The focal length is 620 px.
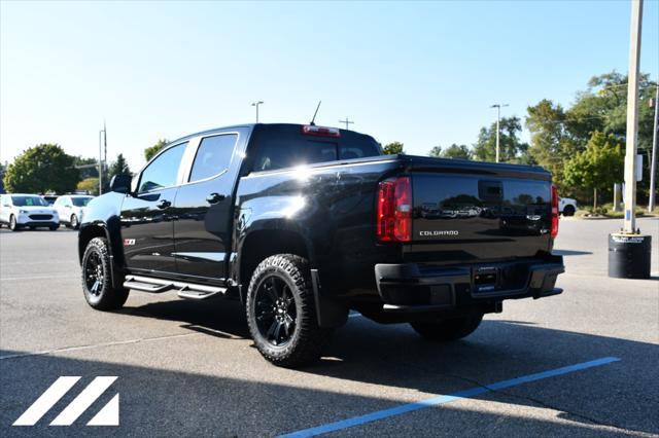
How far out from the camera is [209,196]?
5.71 meters

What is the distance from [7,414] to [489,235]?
136 inches

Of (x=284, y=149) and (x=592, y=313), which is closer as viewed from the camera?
(x=284, y=149)

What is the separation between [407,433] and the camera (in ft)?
11.5

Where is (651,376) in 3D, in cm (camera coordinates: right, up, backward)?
(244, -120, -467)

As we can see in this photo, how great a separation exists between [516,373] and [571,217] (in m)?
41.8

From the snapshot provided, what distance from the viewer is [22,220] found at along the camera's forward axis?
1118 inches

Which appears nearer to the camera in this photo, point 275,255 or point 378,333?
point 275,255

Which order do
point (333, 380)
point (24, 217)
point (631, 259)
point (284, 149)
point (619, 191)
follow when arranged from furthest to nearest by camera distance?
point (619, 191) > point (24, 217) > point (631, 259) > point (284, 149) > point (333, 380)

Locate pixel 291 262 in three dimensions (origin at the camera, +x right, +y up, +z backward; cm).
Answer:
(-29, -34, -480)

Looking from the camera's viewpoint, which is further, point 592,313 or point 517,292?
point 592,313

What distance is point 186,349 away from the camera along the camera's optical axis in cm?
554

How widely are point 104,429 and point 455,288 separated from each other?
239 centimetres

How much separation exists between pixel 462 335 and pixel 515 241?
4.65 feet

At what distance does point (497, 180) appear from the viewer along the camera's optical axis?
473 centimetres

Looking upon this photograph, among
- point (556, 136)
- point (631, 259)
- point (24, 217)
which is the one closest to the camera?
point (631, 259)

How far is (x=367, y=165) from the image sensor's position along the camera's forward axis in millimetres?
4285

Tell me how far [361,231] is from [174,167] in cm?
298

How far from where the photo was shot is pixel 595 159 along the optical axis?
4853 cm

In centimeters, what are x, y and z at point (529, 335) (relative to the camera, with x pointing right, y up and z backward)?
(202, -118, -621)

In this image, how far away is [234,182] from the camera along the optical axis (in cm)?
552

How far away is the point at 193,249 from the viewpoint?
5.95m

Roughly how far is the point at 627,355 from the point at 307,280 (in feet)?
9.59
